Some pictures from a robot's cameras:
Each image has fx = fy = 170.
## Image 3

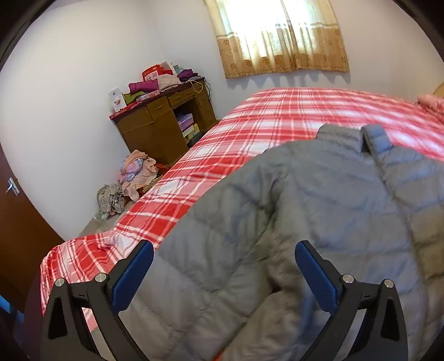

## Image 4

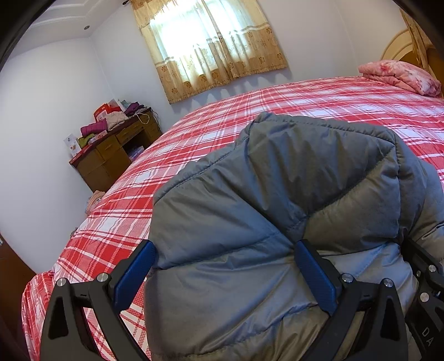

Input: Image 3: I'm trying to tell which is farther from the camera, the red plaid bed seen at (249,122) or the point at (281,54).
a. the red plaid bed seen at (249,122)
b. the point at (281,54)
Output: b
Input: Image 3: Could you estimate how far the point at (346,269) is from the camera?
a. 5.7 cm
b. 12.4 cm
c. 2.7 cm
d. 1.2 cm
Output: b
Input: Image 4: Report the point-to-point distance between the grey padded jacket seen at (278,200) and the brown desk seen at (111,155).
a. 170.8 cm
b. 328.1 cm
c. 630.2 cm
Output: a
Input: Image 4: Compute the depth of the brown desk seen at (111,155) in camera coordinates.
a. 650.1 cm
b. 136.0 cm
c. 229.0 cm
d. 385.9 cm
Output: b
